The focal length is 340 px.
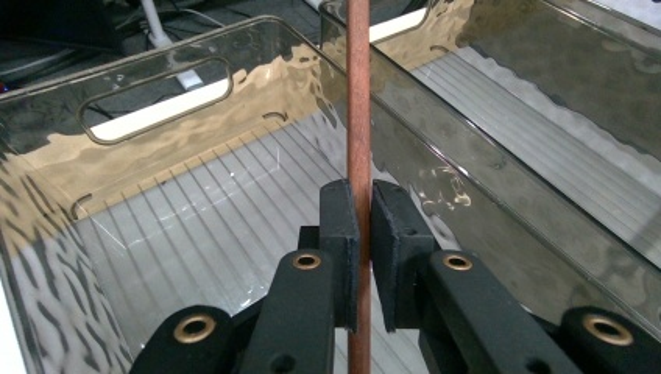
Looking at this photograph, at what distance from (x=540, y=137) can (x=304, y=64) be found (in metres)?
0.194

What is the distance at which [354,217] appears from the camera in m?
0.085

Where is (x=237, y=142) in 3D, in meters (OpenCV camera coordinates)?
(-0.063, -0.030, 0.233)

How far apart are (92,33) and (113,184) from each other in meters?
1.199

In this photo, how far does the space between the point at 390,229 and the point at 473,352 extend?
3.3 cm

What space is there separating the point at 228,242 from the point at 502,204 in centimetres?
14.1

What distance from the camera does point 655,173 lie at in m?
0.241

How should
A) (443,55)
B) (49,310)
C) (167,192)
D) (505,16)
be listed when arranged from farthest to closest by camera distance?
(443,55) > (505,16) > (167,192) > (49,310)

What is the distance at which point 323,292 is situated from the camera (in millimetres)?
62

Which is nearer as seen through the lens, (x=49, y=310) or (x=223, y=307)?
(x=49, y=310)

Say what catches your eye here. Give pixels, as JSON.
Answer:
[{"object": "thin brown chopstick", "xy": [356, 109]}]

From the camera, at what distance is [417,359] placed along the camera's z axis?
16.5cm

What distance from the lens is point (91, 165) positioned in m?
0.190

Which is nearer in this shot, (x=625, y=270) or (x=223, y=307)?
(x=625, y=270)

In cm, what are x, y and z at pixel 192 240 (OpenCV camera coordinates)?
(-7.7, 3.1, 19.0)

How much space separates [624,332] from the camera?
5.5 centimetres

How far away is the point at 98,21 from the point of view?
1.051 m

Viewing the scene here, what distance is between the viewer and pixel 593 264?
137 mm
